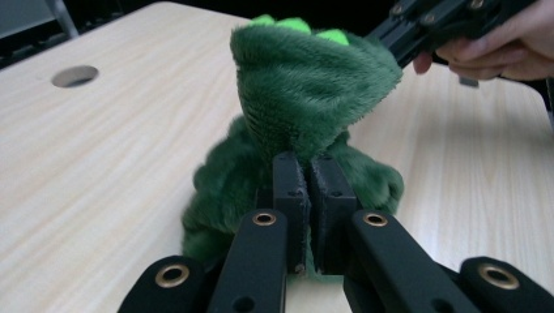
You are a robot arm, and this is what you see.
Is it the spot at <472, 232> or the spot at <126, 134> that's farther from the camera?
That's the spot at <126, 134>.
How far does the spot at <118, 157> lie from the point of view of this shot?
The depth is 25.1 centimeters.
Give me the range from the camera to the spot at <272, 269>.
Estimated at 5.5 centimeters.
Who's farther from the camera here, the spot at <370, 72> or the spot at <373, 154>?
The spot at <373, 154> is further.
